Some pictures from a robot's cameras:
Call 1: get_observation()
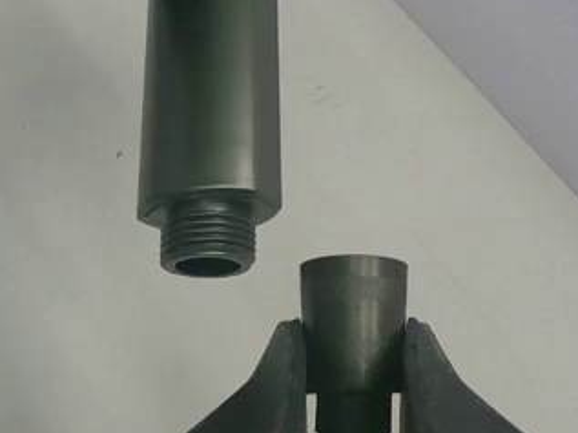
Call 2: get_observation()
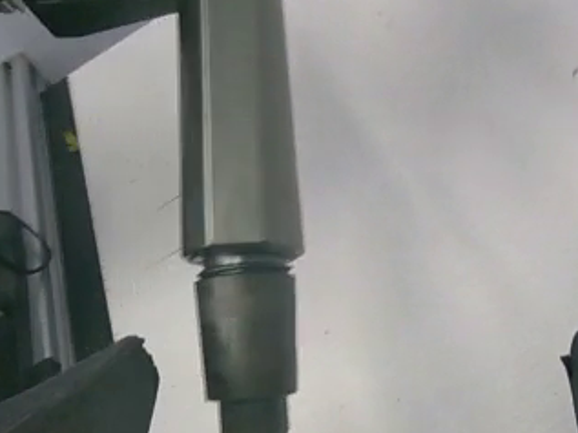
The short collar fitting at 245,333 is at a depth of 6 inches.
